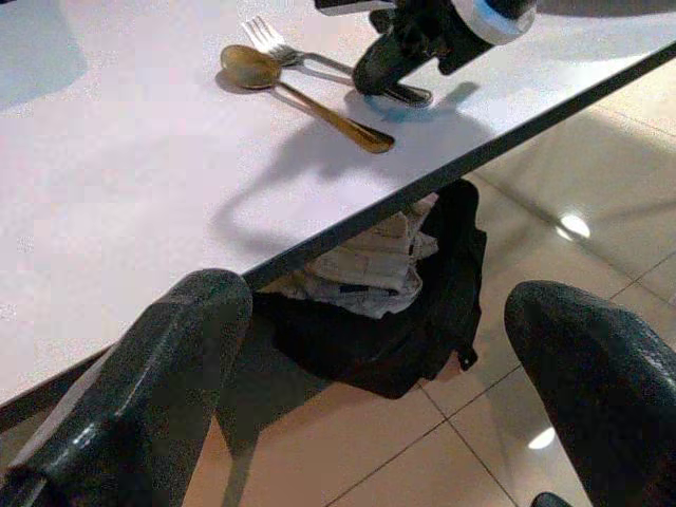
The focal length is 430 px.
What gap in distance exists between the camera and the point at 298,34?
1.247ft

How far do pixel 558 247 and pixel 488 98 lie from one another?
871 mm

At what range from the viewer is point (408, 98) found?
0.285 meters

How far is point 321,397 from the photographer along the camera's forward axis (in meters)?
0.873

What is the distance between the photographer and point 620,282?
3.113 ft

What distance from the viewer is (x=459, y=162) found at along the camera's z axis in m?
0.247

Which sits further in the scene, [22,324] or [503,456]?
[503,456]

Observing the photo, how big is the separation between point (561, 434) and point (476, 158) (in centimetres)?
19.7

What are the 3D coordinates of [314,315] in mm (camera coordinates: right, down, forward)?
(-56, 121, 845)

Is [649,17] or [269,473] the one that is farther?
[269,473]

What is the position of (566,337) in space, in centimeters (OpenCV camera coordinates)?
(4.2, 1.6, 7.9)

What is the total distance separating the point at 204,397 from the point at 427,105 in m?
0.253

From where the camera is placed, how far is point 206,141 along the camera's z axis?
28.7 centimetres

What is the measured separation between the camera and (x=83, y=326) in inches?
7.73

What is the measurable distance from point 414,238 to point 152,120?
24.14 inches

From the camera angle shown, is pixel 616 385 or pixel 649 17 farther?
pixel 649 17

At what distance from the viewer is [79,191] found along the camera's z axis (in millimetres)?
268
